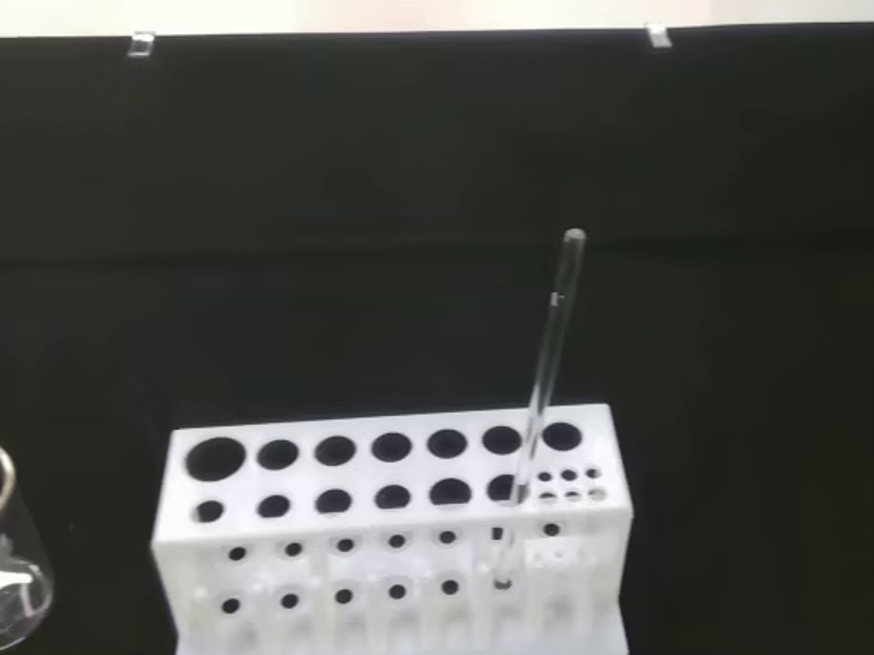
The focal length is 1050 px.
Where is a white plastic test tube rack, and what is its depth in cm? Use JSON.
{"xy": [389, 568], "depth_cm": 57.5}
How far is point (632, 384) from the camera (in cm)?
70.5
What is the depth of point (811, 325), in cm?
75.7
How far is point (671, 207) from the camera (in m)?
0.860
